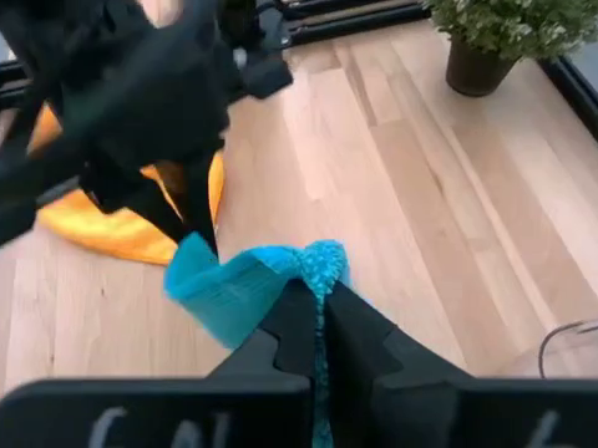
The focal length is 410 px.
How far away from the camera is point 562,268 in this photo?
1.336ft

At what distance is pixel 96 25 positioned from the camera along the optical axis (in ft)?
0.551

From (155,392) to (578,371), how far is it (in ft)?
1.421

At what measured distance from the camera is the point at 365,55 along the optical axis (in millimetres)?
555

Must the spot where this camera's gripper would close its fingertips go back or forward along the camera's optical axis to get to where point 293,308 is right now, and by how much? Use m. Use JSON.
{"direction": "back", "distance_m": 0.026}

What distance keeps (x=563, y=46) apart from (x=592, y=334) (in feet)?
0.862

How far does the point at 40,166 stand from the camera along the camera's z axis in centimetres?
16.7

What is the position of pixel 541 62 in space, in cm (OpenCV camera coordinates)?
(30.8, -20.6, 52.9)

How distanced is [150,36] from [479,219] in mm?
377

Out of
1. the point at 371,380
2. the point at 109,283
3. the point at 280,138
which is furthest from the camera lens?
the point at 280,138

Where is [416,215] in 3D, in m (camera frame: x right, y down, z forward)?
(0.125, -0.009, 0.439)

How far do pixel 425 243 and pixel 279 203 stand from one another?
0.160 meters

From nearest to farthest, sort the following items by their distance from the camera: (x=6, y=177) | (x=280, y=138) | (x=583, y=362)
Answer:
(x=6, y=177) → (x=583, y=362) → (x=280, y=138)

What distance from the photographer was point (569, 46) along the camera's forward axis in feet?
1.242

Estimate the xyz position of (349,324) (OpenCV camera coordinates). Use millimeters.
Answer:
(9, 19, 77)

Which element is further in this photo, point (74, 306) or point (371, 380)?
point (74, 306)

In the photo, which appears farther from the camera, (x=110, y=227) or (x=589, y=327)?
(x=110, y=227)

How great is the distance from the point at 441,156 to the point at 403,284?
16.6 cm

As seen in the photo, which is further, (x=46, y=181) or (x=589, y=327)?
(x=589, y=327)

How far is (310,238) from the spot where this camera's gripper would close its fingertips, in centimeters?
32.2

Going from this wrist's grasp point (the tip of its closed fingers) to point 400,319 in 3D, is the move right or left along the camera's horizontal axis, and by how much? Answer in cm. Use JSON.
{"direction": "right", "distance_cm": 9.0}

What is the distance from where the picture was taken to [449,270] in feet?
1.345

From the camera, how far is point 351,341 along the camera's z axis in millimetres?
71

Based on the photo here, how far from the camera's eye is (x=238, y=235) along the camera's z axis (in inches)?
17.15

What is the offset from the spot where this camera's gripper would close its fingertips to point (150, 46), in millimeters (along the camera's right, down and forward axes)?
(-63, -88, 45)

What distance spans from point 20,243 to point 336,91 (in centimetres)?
41.9

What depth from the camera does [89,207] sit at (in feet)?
1.461
